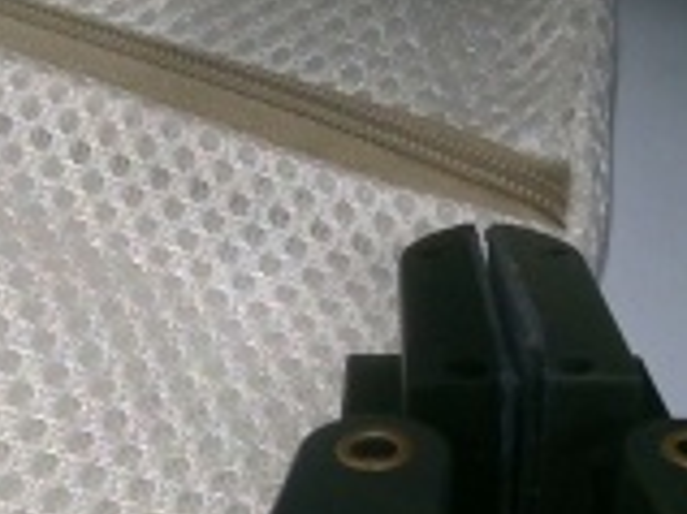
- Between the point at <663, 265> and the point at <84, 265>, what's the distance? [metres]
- Around 0.074 m
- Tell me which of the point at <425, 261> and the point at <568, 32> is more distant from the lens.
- The point at <568, 32>
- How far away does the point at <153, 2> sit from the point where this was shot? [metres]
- Around 0.137 m
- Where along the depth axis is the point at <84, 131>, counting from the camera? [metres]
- Around 0.121 m
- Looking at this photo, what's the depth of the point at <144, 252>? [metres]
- Around 0.112 m
